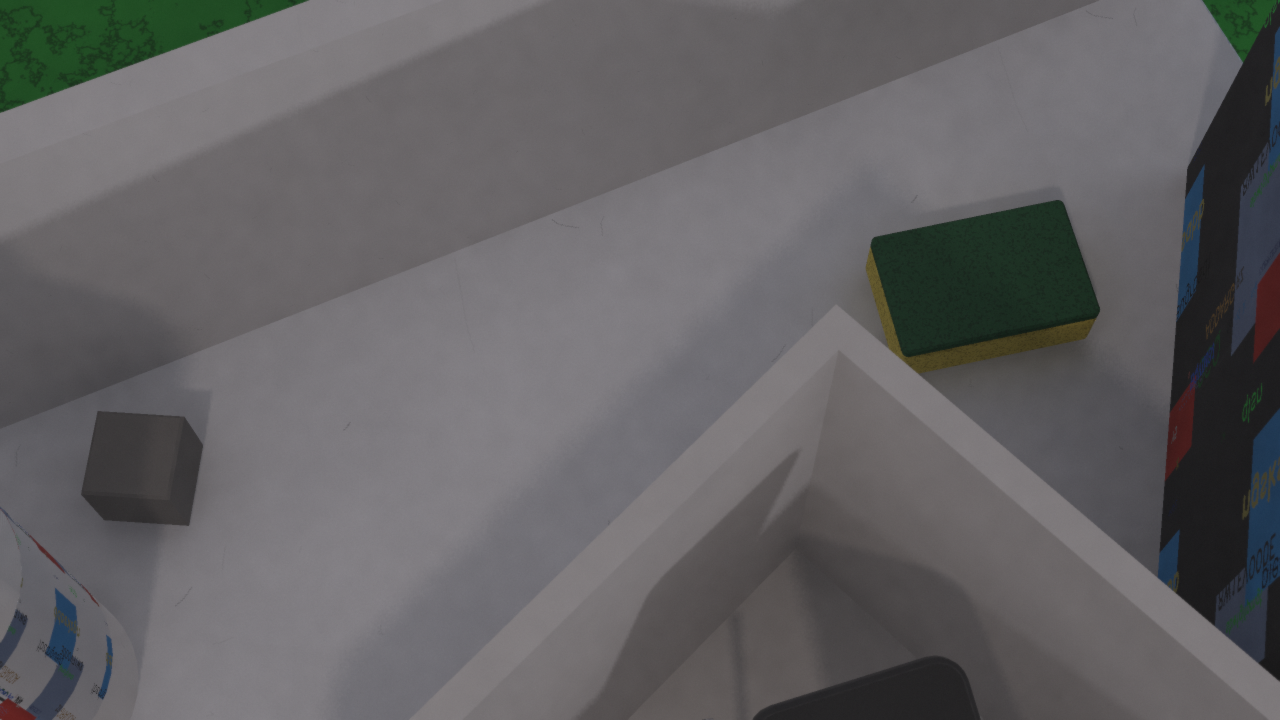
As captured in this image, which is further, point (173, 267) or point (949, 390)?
point (949, 390)

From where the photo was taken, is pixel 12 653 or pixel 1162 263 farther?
pixel 1162 263

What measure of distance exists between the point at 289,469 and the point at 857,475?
10.86 inches

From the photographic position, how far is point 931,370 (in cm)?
83.5

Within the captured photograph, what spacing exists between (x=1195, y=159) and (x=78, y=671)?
53.5 centimetres

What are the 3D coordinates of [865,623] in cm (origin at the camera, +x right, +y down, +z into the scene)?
(9.5, 11.1, 79.0)

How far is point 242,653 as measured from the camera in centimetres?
79.1

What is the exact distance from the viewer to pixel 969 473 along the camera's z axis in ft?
1.949

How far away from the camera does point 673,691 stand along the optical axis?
30.69 inches

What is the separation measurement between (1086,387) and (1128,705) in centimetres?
22.7

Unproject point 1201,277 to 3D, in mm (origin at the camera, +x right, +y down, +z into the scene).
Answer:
(242, -36, 805)

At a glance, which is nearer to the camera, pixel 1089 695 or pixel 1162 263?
pixel 1089 695

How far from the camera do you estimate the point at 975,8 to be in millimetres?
866

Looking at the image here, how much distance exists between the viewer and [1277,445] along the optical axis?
2.099 ft

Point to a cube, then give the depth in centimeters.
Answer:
(142,468), 78.4 centimeters

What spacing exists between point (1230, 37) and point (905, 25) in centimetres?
103.7

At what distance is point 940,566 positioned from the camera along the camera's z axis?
0.679m

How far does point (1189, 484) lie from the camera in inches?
30.13
